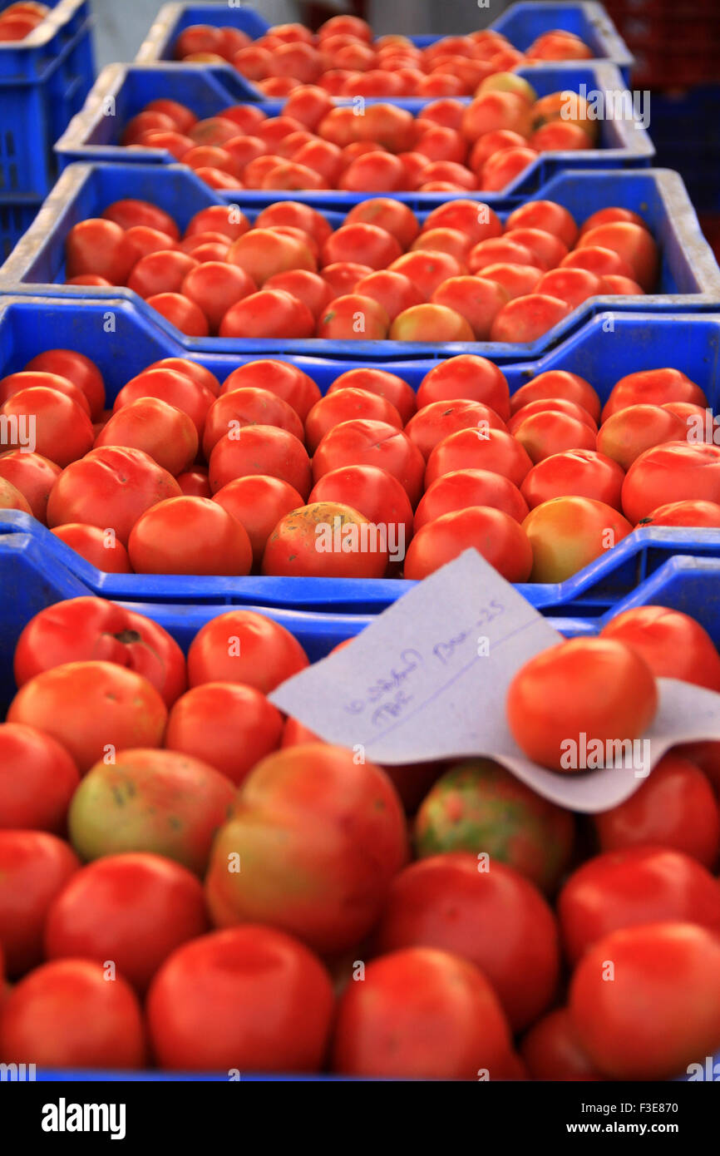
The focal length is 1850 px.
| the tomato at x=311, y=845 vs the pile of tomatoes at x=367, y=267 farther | the pile of tomatoes |
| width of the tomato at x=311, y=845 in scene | 0.08 m |
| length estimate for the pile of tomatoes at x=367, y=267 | 0.44 m |
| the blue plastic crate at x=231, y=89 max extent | 0.51 m |
